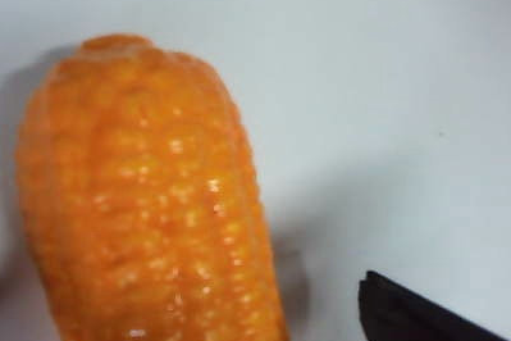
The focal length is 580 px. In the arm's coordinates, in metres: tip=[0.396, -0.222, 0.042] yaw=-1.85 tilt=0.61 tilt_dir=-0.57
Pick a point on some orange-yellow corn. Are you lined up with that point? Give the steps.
Orange-yellow corn: pixel (163, 292)
Where the gripper would land, going straight down: (171, 294)
Offset right in the picture ≈ -0.007 m
Offset up in the picture ≈ -0.001 m
Picture right, in the arm's axes = (cos(yaw), sin(yaw)) = (cos(-1.85), sin(-1.85)) = (-0.276, -0.961)
Picture up, in the arm's axes = (-sin(yaw), cos(yaw)) = (0.961, -0.276)
Move = offset right · picture right + offset up · picture up = -0.007 · (-0.276, -0.961) + (-0.001) · (0.961, -0.276) = (0.001, 0.007) m
Target = tip + move = (0.396, -0.222) + (0.001, 0.007) = (0.397, -0.215) m
Distance to move = √(0.001² + 0.007²) = 0.007 m
Lined up (within 0.02 m)? 0.007 < 0.02, so yes
